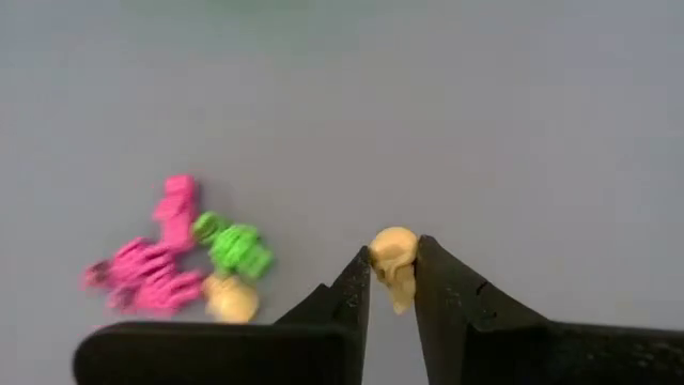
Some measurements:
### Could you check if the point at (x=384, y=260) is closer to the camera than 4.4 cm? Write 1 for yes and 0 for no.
0

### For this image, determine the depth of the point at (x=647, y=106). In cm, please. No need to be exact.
17 cm

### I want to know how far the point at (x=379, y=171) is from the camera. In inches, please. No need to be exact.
6 in

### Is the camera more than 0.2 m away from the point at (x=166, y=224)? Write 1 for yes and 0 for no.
0

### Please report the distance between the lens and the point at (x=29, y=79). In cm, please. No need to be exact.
18 cm

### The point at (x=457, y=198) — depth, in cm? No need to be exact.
16 cm

